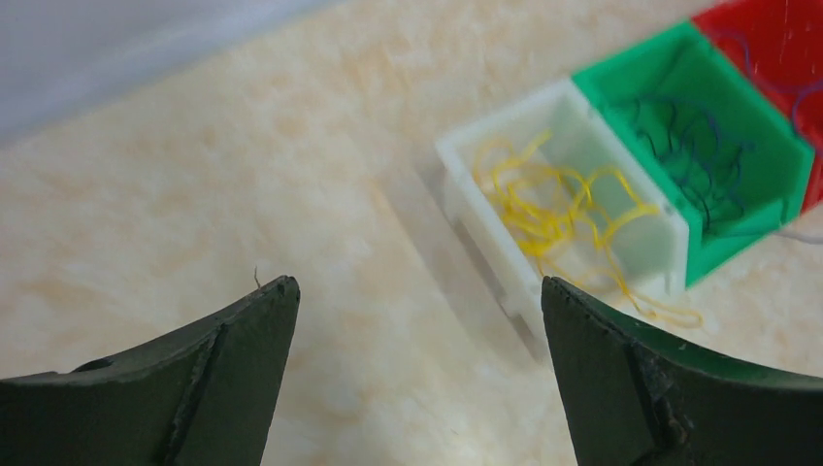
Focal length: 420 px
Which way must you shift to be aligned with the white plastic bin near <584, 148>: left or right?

Right

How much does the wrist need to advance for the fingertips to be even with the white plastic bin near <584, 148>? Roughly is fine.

About 18 centimeters

